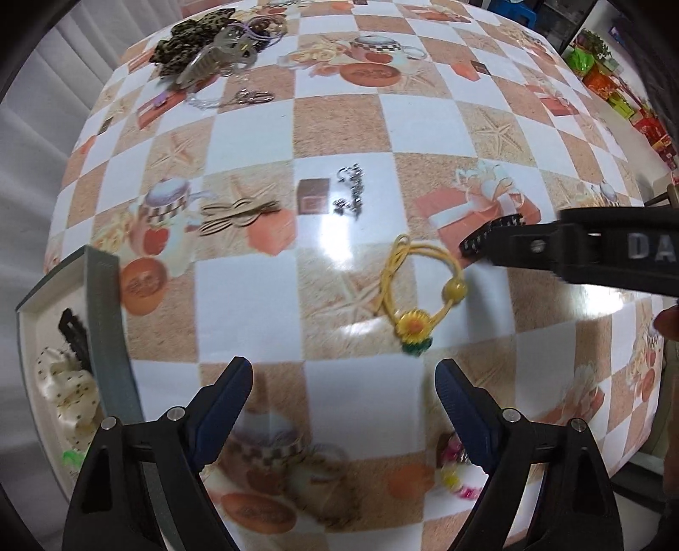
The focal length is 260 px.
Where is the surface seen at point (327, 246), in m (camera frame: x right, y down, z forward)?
(-0.008, -0.025, 0.148)

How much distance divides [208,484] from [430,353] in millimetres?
173

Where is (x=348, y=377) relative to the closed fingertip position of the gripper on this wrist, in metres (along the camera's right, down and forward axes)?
(0.004, 0.014, 0.008)

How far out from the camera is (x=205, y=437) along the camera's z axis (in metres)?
0.064

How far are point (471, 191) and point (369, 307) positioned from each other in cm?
10.6

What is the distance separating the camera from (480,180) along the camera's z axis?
0.508 ft

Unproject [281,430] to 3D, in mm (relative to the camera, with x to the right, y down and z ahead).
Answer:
(-35, 82, 134)

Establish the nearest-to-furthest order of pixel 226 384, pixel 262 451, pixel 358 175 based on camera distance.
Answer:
pixel 226 384 < pixel 262 451 < pixel 358 175

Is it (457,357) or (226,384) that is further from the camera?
(457,357)

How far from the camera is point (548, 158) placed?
16.0cm

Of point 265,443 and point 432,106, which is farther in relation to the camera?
point 432,106

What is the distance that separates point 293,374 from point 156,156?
0.680 feet

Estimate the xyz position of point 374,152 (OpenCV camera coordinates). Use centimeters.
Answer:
(2.1, -9.1, 15.7)

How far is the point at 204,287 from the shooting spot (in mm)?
145

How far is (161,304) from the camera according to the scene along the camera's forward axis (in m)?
0.144

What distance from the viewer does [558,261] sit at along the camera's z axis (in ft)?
0.233

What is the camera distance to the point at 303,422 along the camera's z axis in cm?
13.4

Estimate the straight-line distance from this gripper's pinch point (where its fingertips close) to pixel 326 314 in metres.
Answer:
0.026

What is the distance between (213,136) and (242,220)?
0.085 metres

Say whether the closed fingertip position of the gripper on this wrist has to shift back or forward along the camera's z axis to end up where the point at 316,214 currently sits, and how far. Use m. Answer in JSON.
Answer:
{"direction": "forward", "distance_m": 0.020}

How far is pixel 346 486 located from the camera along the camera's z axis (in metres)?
0.126

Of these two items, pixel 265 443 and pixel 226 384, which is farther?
pixel 265 443

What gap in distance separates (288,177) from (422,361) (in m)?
0.138

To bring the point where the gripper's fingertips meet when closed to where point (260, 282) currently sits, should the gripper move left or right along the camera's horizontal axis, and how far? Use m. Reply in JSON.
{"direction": "left", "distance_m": 0.046}

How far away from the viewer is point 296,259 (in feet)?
0.483

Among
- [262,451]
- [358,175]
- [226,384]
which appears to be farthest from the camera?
[358,175]

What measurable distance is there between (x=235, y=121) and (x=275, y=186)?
0.078 metres
